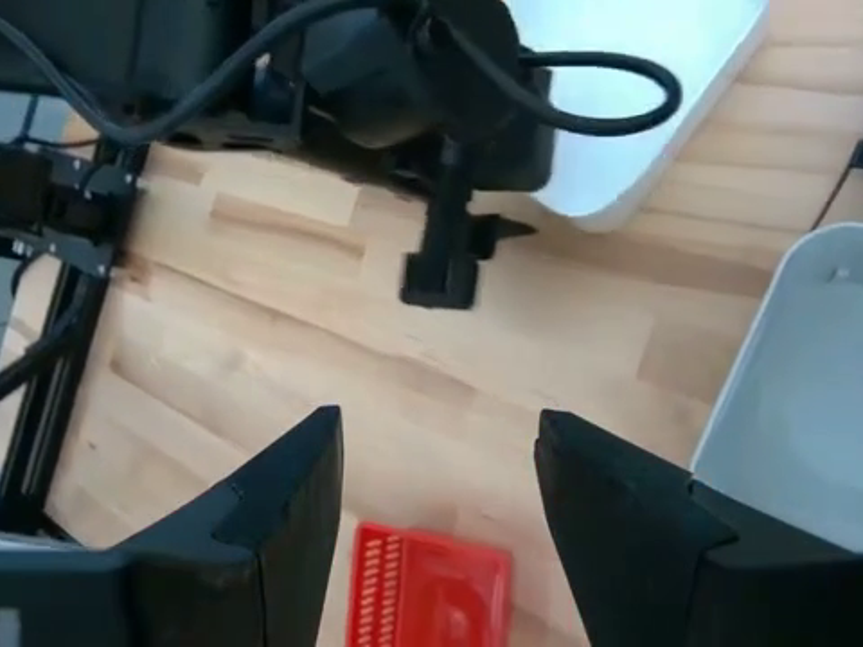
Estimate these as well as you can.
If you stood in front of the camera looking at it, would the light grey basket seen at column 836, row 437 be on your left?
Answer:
yes
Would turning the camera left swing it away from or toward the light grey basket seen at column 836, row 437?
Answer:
away from
